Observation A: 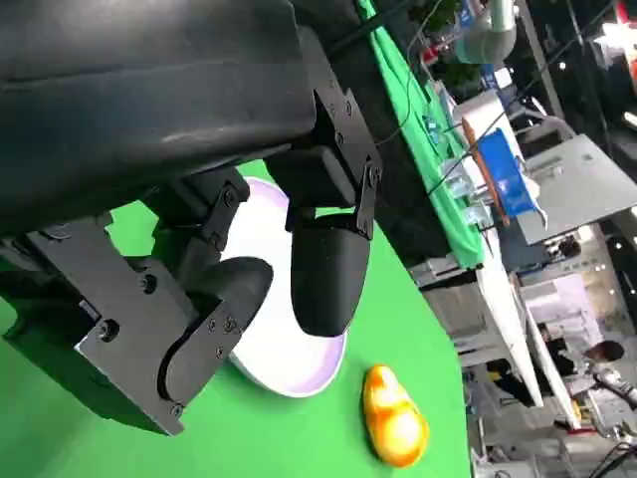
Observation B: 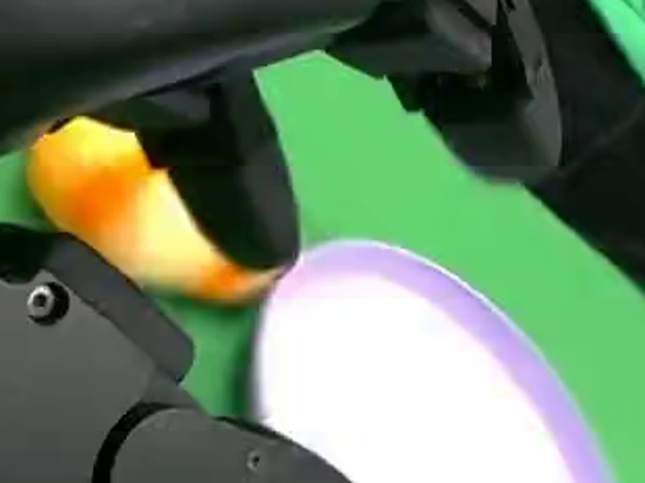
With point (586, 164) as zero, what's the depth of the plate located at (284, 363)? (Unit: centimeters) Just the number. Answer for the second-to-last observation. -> -109.5
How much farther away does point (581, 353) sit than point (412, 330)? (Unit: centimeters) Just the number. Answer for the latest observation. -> 11.2
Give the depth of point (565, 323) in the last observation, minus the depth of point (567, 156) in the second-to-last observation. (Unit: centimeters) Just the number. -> -102.5
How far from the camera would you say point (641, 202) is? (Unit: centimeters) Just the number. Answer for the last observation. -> 87.3
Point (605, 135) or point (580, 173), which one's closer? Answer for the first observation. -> point (580, 173)
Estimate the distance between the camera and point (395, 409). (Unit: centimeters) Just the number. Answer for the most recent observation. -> 33.2
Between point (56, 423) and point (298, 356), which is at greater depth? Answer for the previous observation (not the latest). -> point (298, 356)
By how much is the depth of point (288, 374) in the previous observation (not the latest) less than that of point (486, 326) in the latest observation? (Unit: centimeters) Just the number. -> 6.6
